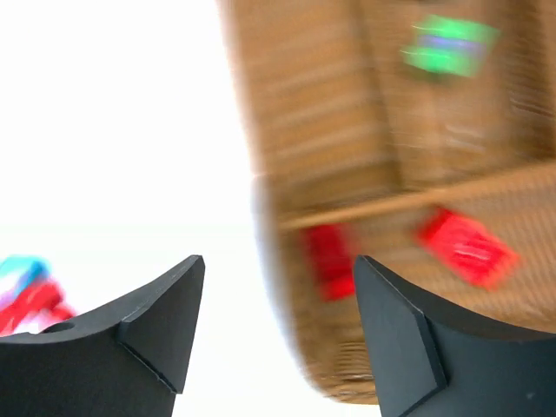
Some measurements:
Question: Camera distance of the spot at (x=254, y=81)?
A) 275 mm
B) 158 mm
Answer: A

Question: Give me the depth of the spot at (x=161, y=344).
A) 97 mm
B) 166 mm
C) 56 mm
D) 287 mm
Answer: A

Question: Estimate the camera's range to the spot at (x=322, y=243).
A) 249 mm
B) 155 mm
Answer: A

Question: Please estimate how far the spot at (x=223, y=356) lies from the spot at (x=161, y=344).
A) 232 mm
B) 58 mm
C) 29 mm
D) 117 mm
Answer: A

